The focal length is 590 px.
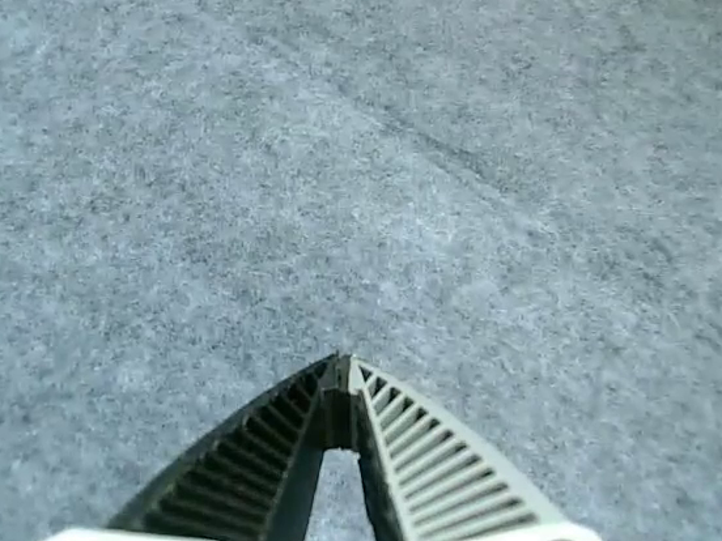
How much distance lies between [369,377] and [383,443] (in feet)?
0.07

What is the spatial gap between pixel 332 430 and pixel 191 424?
51mm

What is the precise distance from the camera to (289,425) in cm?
10.5

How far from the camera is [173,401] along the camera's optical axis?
0.501ft

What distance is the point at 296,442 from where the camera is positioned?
4.00 inches

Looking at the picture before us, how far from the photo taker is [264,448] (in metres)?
0.10

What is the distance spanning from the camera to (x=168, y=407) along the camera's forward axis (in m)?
0.15

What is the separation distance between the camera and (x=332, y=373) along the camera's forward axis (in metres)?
0.12

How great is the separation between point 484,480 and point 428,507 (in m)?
0.01

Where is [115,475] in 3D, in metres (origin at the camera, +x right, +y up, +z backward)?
(-0.060, -0.050, -0.147)

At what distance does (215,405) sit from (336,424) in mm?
48

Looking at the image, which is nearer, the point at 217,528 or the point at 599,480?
the point at 217,528

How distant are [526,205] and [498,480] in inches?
4.05

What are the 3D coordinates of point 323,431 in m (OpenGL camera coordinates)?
(-0.007, -0.031, -0.116)

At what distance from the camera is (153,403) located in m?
0.15

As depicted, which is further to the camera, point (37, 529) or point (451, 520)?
point (37, 529)

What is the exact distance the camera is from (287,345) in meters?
0.16

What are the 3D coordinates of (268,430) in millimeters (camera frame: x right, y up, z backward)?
(-16, -27, -102)

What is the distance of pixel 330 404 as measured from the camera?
0.12 meters

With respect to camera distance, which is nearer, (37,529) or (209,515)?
(209,515)

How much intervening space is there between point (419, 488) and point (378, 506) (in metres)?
0.01
